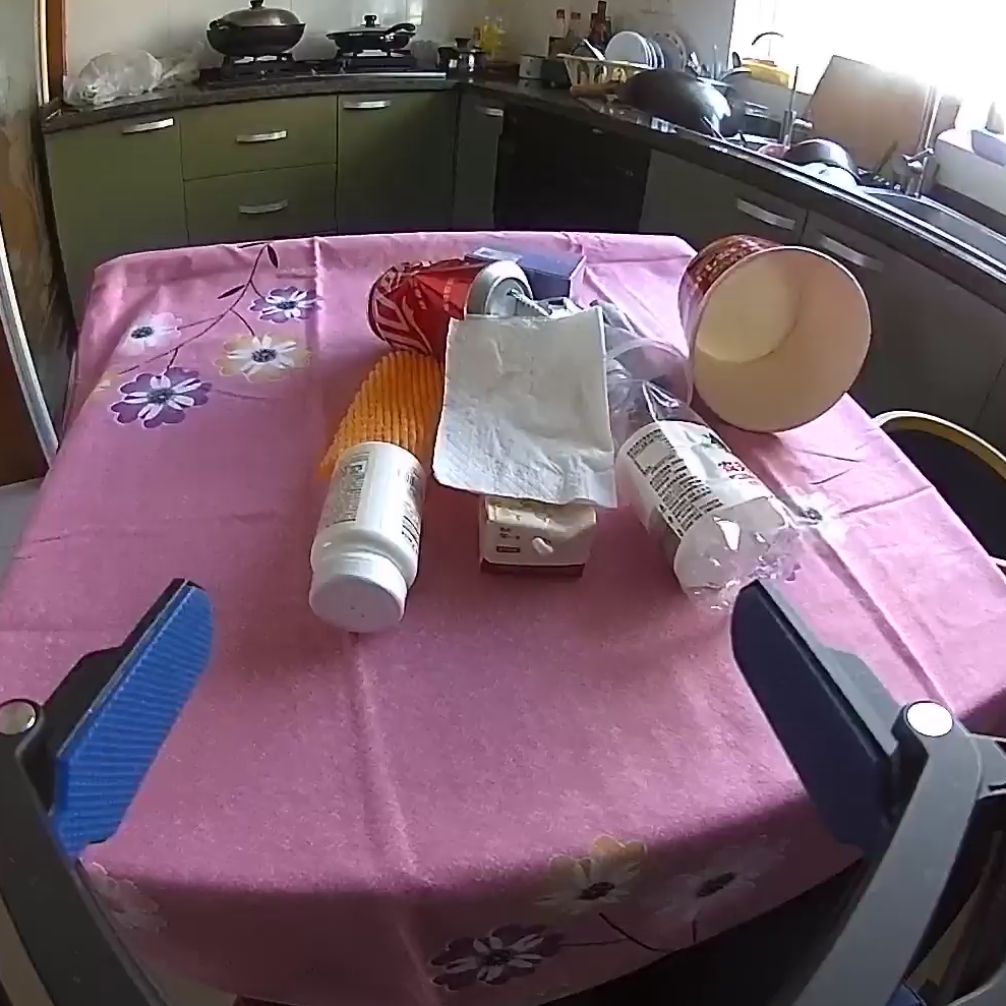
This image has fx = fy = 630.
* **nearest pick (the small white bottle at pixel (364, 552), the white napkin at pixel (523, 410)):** The small white bottle.
